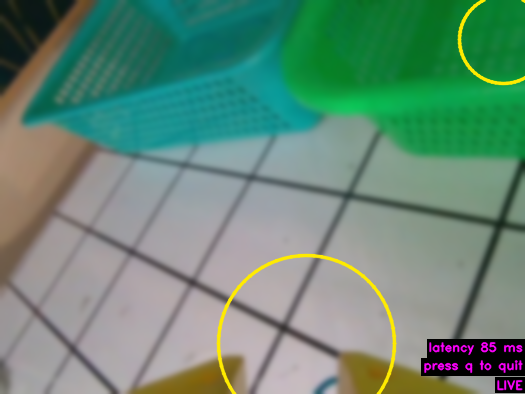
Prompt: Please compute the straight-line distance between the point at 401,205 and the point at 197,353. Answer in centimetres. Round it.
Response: The segment joining the point at 401,205 and the point at 197,353 has a length of 17 centimetres.

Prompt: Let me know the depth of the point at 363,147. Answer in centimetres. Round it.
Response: The camera is separated from the point at 363,147 by 31 centimetres.

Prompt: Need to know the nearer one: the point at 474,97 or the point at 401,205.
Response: Comparing how far the point at 474,97 and the point at 401,205 are from the camera, the nearer is the point at 474,97.

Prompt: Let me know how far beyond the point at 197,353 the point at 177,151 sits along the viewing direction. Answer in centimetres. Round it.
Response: How much farther the point at 177,151 is than the point at 197,353 from the camera: 16 centimetres.

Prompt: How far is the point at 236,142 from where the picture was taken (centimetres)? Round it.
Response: The distance from the camera to the point at 236,142 is 40 centimetres.

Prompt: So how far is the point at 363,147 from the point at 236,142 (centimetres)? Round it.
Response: The actual distance between the point at 363,147 and the point at 236,142 is close to 14 centimetres.

